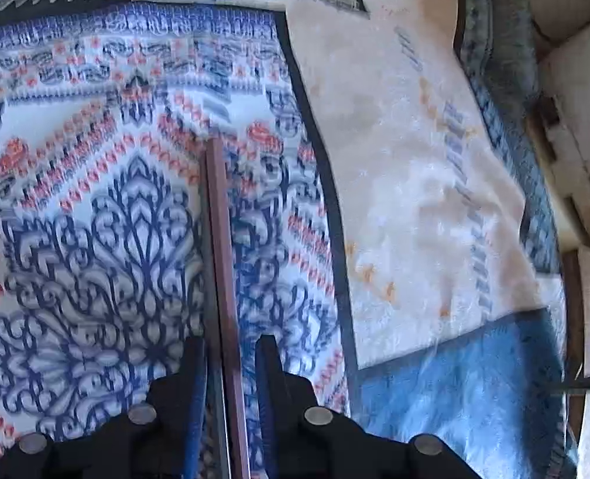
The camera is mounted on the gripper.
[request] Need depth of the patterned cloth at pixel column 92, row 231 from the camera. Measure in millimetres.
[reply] ~116 millimetres.
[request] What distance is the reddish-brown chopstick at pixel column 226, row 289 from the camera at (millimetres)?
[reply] ~130 millimetres.
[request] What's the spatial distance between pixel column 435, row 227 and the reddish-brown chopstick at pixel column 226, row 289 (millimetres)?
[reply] ~119 millimetres.
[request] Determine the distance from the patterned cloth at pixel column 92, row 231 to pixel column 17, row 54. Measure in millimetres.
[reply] ~102 millimetres.
